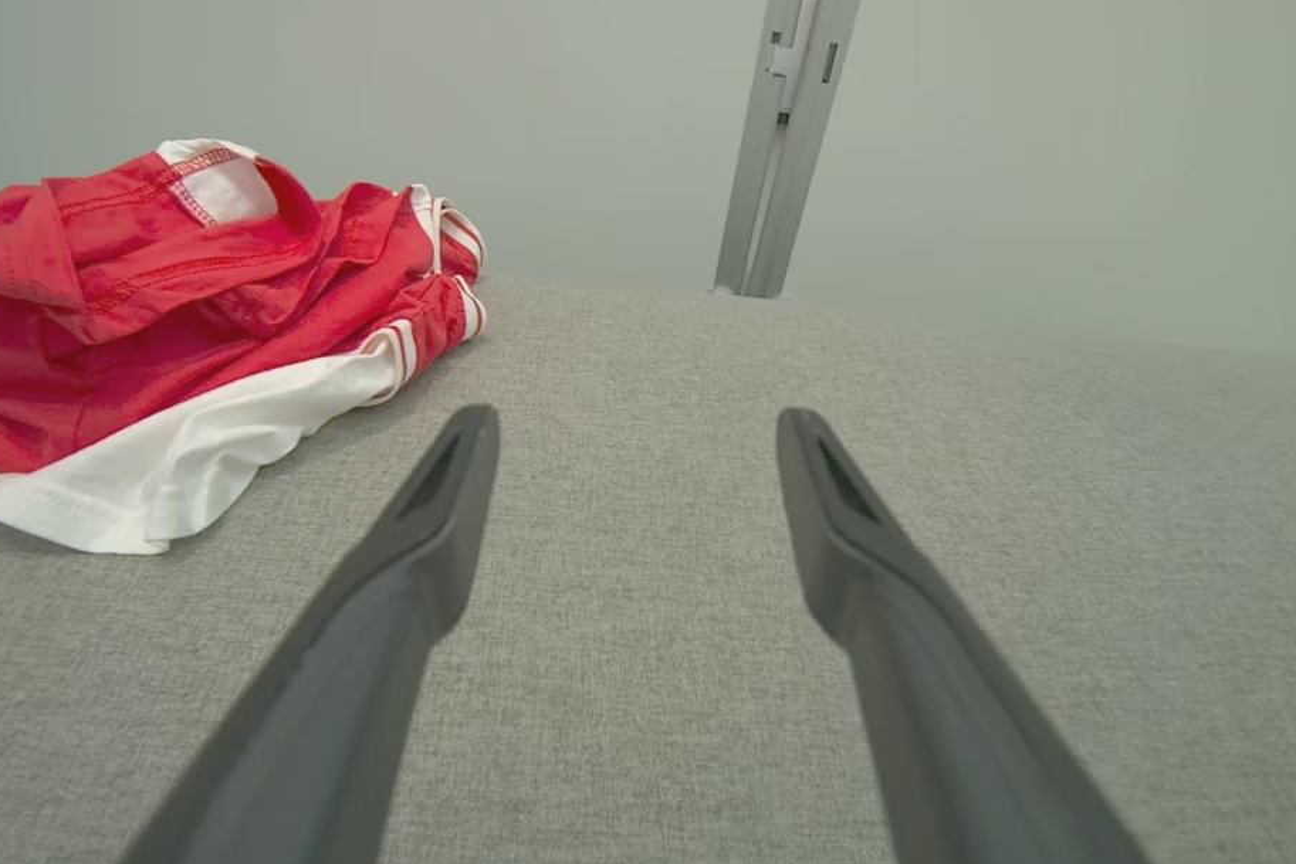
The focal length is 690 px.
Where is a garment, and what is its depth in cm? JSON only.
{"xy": [134, 315], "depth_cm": 24.1}
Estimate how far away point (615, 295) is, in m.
0.444
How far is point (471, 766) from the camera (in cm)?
18.4
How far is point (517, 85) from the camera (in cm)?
66.9
